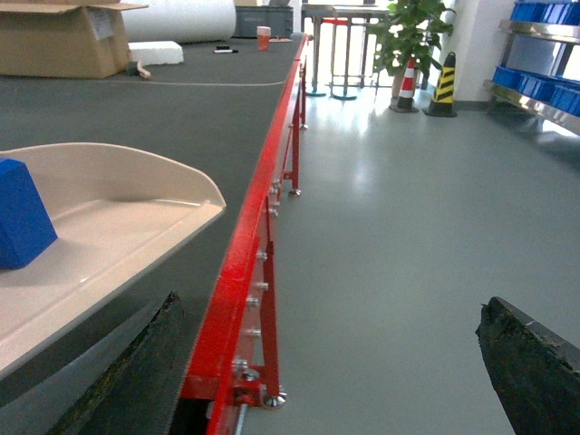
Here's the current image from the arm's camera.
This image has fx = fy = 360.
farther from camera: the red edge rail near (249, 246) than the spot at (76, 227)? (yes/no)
yes
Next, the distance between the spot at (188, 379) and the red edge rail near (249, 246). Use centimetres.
19.7
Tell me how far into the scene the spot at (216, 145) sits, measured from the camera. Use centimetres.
84.0
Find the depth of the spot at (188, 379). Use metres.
0.279
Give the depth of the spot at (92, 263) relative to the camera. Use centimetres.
28.1
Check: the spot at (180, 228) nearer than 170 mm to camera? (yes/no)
no
